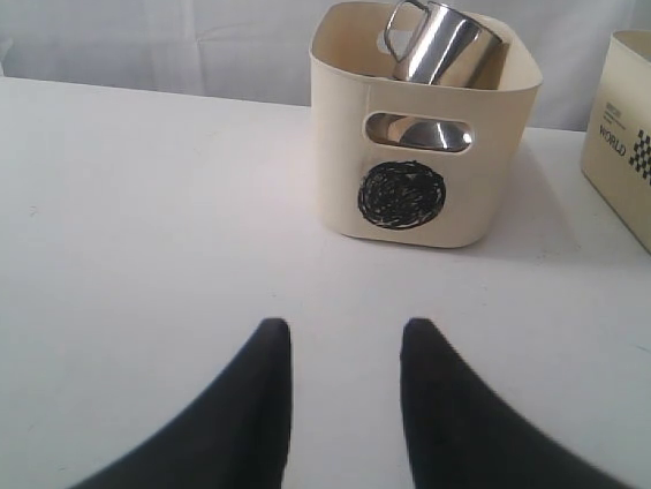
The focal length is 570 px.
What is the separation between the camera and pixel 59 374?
0.34 m

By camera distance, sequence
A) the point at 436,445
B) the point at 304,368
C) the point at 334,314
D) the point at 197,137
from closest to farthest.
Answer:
1. the point at 436,445
2. the point at 304,368
3. the point at 334,314
4. the point at 197,137

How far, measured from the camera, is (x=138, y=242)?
450 mm

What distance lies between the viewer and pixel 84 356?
35.0cm

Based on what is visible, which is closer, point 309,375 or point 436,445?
point 436,445

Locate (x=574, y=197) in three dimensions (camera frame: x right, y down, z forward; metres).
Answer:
(0.254, -0.048, 0.573)

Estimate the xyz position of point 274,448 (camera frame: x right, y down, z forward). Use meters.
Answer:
(-0.009, 0.035, 0.101)

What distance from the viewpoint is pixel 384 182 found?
0.43m

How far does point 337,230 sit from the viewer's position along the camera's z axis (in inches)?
18.66

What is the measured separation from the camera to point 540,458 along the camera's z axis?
0.07 m

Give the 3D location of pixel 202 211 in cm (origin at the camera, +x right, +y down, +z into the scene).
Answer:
(-10.7, -2.9, 49.6)

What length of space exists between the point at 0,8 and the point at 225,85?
297mm

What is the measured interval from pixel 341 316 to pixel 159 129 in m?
0.35

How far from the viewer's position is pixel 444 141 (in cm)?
42.0

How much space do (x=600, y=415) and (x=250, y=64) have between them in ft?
1.91

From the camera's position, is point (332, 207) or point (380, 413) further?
point (332, 207)

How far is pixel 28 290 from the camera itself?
15.59 inches

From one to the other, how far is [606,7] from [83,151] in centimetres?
61.5

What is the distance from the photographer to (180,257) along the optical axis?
43.8 centimetres

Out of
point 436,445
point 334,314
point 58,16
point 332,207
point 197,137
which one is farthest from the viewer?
point 58,16

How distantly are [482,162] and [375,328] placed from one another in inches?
5.74

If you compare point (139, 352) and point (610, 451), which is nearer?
point (610, 451)

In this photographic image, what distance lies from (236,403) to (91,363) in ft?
0.96
